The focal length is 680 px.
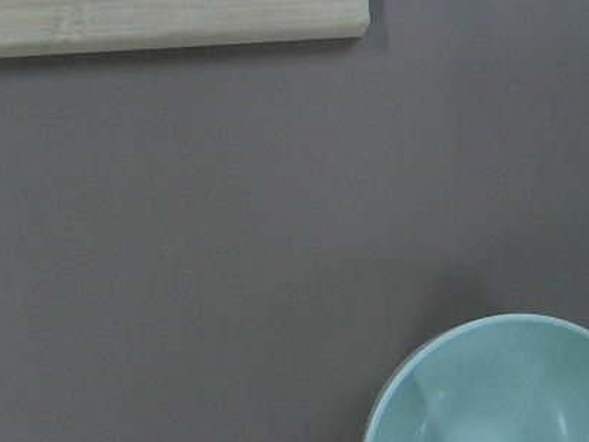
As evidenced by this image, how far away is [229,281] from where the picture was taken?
0.33m

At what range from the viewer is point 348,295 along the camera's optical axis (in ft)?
1.10

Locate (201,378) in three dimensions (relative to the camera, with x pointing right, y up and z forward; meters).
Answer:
(-0.044, -0.074, 0.327)

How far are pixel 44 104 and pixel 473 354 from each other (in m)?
0.23

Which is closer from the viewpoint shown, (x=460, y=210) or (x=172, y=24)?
(x=172, y=24)

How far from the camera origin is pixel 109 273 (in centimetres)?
32.5

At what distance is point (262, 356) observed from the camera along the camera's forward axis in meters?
0.33

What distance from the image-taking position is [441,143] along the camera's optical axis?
1.126 feet

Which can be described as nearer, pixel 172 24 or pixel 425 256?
pixel 172 24

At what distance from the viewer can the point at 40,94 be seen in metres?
0.33

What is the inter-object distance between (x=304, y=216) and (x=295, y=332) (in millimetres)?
56

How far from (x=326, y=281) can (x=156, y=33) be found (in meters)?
0.14

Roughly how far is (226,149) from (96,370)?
4.77 inches

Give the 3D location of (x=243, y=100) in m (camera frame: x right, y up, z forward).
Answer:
(-0.025, 0.060, 0.334)

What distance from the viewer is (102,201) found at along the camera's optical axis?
0.33 m

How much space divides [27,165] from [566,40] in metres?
0.28

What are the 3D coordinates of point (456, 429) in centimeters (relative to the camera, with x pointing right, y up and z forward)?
(7.7, -10.0, 33.5)

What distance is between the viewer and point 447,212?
0.34m

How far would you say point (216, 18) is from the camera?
0.32 m

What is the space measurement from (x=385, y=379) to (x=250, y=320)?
71 mm
